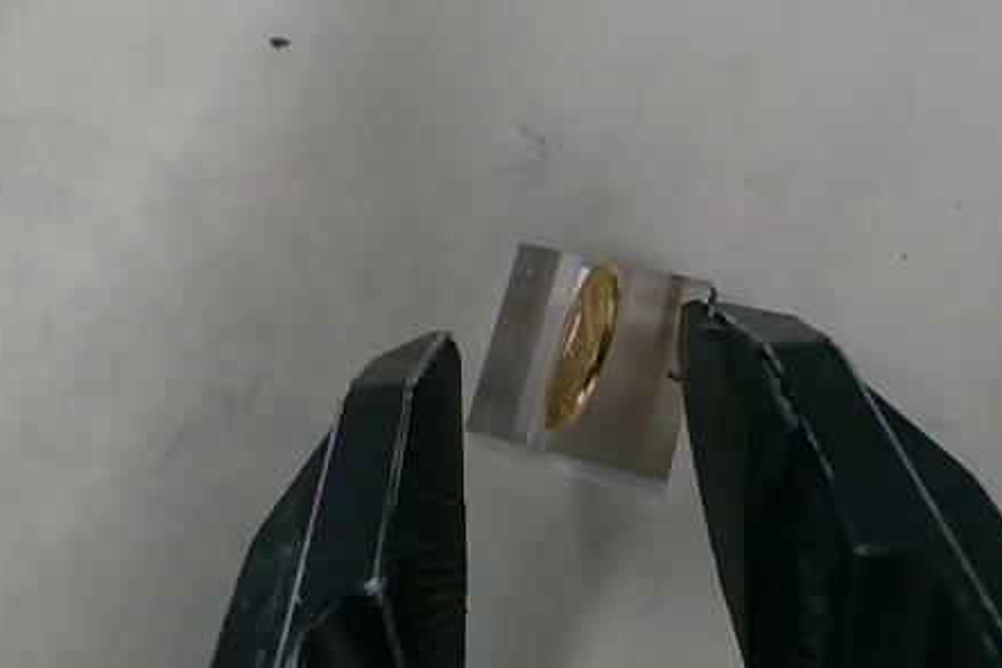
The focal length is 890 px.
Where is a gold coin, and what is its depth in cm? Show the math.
Location: (589, 327)
Edges: (557, 430), (607, 265)
Size in pixels = sqrt((607 - 557)**2 + (430 - 265)**2) = 172 px
Actual size ~ 2.7 cm
Depth = focal length * actual size / size in pixels = 890 * 2.7 / 172 = 14.0 cm
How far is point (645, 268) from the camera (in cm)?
15.0
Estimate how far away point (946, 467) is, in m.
0.07
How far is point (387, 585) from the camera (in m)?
0.06
